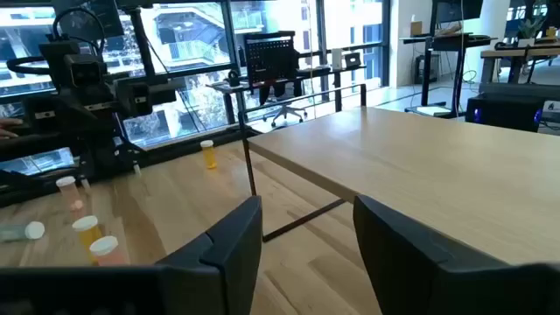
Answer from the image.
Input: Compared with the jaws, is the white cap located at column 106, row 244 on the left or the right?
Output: Left!
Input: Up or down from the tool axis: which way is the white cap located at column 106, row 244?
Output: It's down.
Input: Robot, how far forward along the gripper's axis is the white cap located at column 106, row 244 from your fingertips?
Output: I'd say 159 mm.
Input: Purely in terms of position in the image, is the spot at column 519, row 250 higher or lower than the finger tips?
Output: The spot at column 519, row 250 is lower in the image.
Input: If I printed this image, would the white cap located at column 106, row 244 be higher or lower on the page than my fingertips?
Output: The white cap located at column 106, row 244 is lower in the image.
